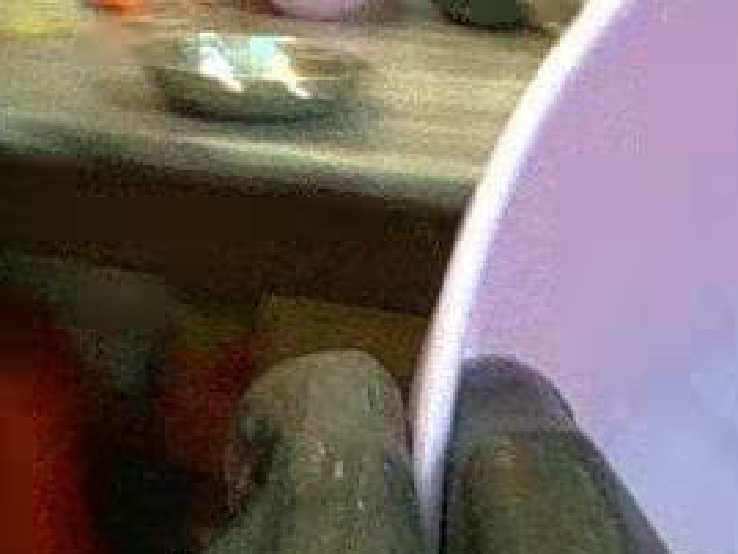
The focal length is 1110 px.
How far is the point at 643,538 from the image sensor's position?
2.69 inches

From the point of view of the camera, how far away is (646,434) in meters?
0.125

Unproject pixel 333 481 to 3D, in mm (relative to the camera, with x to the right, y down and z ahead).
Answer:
(-2, 13, 69)

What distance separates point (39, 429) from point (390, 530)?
35.57 inches

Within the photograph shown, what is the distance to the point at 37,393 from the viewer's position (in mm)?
920

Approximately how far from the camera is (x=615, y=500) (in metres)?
0.071

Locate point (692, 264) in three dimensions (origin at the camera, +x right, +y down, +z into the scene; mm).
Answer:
(35, -1, 124)

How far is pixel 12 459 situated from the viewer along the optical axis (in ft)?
2.967

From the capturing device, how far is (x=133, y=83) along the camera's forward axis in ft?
2.581

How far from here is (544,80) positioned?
0.085 m

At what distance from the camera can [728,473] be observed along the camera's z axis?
128 millimetres

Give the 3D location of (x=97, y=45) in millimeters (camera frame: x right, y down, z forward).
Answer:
(-220, -186, 902)

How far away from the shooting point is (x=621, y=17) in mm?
88
